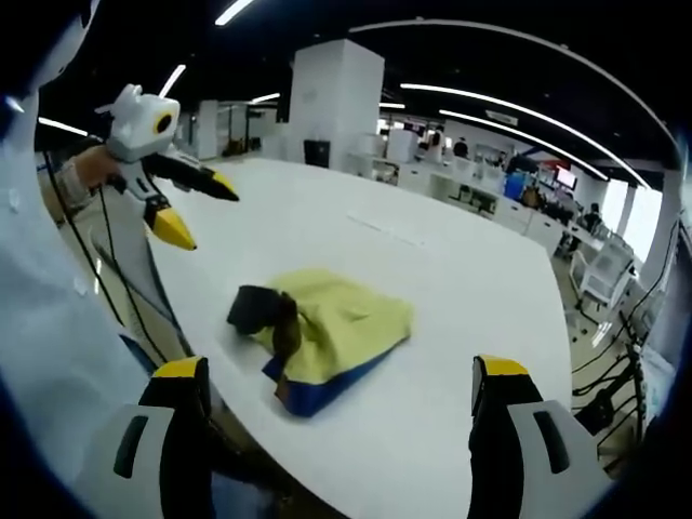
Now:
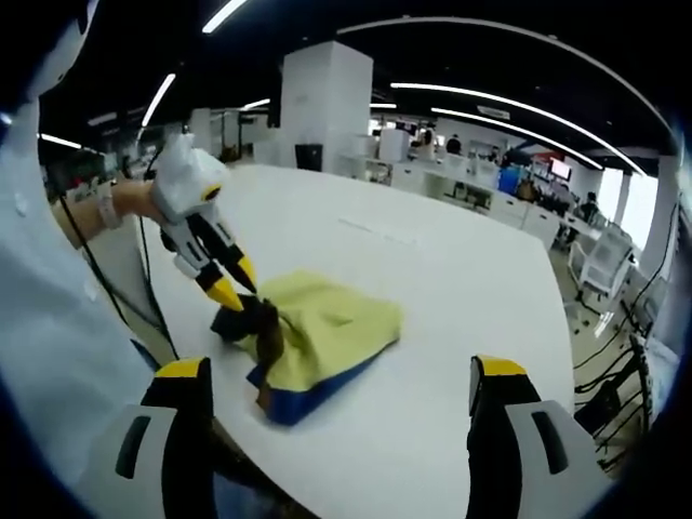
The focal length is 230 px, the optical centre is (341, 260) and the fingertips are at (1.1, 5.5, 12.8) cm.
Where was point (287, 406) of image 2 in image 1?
[304, 398]
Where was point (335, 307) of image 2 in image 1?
[351, 303]
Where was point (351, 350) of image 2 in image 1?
[366, 345]
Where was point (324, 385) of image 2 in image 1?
[341, 378]
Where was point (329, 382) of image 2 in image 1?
[345, 375]
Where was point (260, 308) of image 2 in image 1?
[278, 301]
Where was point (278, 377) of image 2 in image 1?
[295, 370]
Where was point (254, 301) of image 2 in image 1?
[272, 294]
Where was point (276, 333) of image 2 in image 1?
[293, 326]
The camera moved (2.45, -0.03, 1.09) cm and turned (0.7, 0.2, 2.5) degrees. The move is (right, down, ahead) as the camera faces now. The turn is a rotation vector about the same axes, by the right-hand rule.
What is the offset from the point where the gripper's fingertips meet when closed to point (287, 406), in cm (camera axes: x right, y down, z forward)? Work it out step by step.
Match in image 1: (304, 398)
Lens distortion: too large to triangulate
Depth by eye ≈ 21.4 cm
Right of the camera ≈ -6.0 cm
Down from the camera ≈ 16.3 cm
Offset = (right, down, depth) − fingertips = (-6.0, 16.3, 21.4) − (1.1, 5.5, 12.8) = (-7.1, 10.8, 8.6) cm
Between the fingers? no
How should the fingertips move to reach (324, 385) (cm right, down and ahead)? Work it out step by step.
Match in image 1: (341, 378)
Lens distortion: too large to triangulate
Depth by eye ≈ 23.0 cm
Right of the camera ≈ -1.8 cm
Down from the camera ≈ 14.0 cm
Offset = (right, down, depth) − fingertips = (-1.8, 14.0, 23.0) − (1.1, 5.5, 12.8) = (-2.9, 8.5, 10.2) cm
Between the fingers? no
